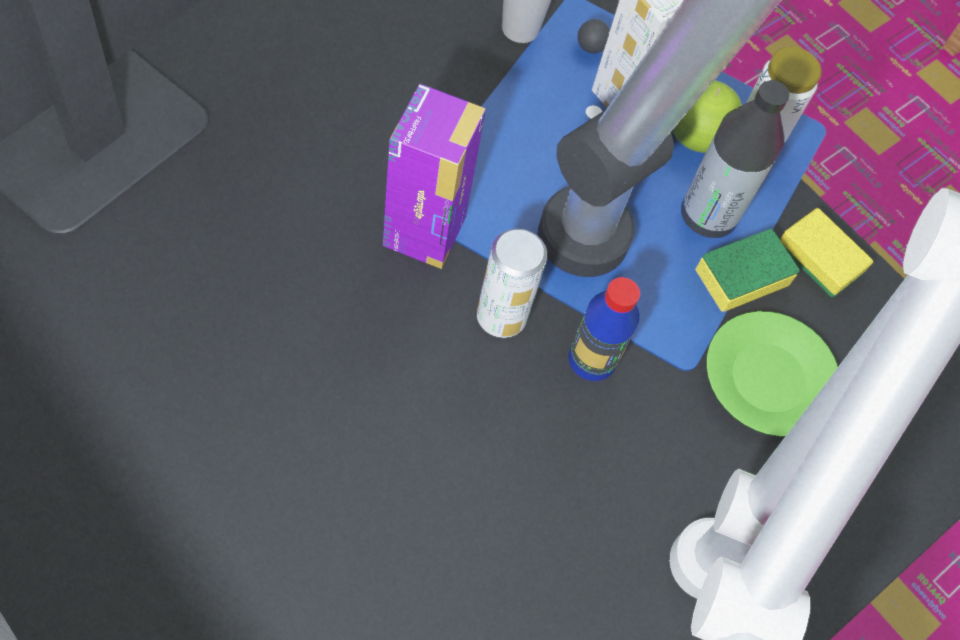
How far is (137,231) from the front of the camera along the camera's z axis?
1.162 m

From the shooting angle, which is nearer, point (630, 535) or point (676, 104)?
point (676, 104)

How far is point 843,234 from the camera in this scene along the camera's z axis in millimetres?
1227

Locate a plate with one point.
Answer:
[768, 369]

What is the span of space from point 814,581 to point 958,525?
110.6cm

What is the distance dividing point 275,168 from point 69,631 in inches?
20.40

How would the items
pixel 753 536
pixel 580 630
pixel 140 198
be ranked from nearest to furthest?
pixel 753 536 < pixel 580 630 < pixel 140 198

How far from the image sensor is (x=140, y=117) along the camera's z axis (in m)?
1.216

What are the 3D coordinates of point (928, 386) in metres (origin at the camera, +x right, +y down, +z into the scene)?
(0.268, 0.040, 0.667)

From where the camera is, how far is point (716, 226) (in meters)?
1.214

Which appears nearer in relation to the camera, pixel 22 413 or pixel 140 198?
pixel 22 413

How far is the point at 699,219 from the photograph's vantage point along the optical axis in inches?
47.83

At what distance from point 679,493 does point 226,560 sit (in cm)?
43.6

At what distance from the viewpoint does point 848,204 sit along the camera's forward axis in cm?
233.0

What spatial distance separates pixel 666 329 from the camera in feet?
3.853

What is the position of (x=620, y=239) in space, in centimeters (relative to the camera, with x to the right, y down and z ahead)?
(14.8, -8.5, 117.8)

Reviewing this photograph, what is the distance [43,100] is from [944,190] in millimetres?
850

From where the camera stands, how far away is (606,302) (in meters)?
1.033

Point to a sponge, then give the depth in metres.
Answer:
[825,252], 1.213 metres
